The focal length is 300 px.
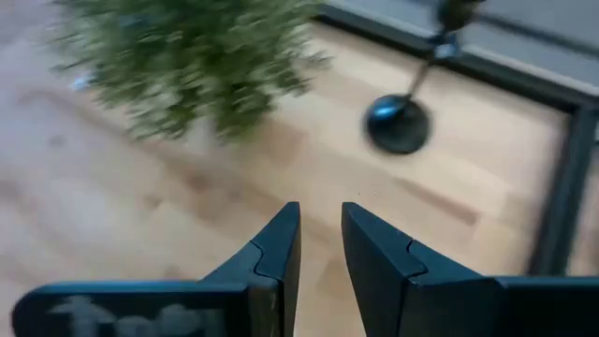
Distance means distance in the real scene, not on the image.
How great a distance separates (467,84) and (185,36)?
295mm

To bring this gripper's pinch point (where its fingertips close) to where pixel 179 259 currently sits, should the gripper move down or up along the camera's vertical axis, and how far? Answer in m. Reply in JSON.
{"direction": "down", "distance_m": 0.068}

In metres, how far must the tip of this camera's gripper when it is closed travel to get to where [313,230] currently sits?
0.181

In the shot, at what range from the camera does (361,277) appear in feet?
0.282

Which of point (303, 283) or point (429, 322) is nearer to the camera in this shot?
point (429, 322)

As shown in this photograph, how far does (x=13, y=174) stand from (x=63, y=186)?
0.063 metres

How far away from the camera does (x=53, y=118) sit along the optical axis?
35.2cm

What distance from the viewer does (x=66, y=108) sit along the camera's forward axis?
356mm

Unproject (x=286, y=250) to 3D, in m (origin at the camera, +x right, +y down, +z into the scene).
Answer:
(-0.003, 0.019, 0.070)

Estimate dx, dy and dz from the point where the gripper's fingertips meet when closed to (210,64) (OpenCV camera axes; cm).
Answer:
(-6.1, -7.8, 6.6)

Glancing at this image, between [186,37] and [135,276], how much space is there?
22.4 cm

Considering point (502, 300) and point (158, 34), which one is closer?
point (502, 300)

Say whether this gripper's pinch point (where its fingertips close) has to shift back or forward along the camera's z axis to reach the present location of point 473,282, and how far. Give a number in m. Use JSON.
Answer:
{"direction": "back", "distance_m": 0.066}

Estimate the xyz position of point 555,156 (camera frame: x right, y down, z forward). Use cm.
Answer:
(25.1, -1.0, 29.3)

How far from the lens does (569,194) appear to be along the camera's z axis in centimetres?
26.8

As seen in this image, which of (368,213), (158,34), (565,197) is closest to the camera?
(368,213)

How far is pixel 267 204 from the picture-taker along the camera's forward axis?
0.976 ft

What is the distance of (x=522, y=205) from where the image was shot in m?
0.280

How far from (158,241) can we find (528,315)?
30.7 centimetres

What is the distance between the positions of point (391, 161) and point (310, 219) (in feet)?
0.328

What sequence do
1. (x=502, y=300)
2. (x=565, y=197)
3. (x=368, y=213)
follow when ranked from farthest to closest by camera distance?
(x=565, y=197), (x=368, y=213), (x=502, y=300)

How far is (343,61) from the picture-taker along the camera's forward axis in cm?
35.3

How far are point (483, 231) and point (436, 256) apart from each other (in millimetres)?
251

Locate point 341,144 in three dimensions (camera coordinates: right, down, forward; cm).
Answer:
(4.5, -2.3, 31.5)

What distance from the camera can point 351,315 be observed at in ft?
0.843

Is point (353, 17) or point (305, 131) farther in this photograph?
point (353, 17)

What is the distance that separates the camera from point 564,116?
1.008 ft
